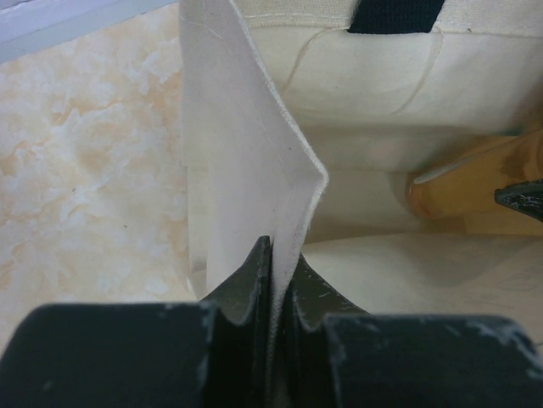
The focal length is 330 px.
The spot at pixel 120,16 — depth? Tell me briefly. Looks like 33.0 centimeters.
Give the depth of the spot at pixel 344,150 relative to the camera. Tell me briefly. Around 32.7 centimeters.
What distance is there between the spot at pixel 7,217 and the spot at pixel 28,46? Tell me briefly. Just about 16.4 centimeters.
How far is the spot at pixel 332,228 from the spot at pixel 344,150? Tell me briefly. 7.9 centimeters or so.
Guess how far the spot at pixel 7,217 is from the lens. Tell me briefly. Its depth is about 30.1 centimeters.
Can you estimate how far the spot at pixel 64,226 is from the spot at pixel 114,133? Tell me briefly. Close to 9.9 centimeters.
